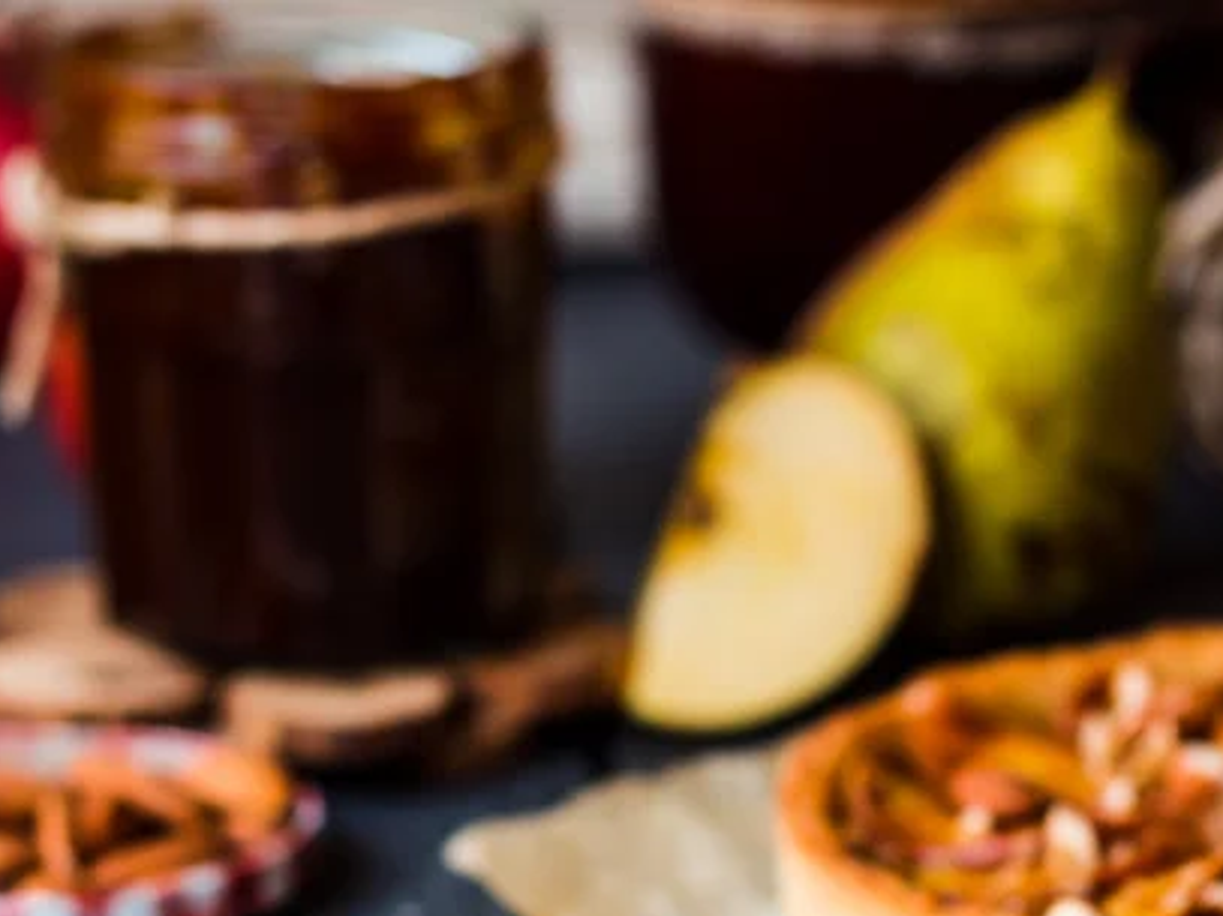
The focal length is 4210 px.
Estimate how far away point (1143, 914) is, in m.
0.683
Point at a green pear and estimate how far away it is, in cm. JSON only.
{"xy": [1023, 361], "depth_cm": 82.6}
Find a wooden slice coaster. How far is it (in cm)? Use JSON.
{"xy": [286, 704], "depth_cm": 78.9}
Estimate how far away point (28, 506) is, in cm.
98.1
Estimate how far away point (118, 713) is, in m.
0.792
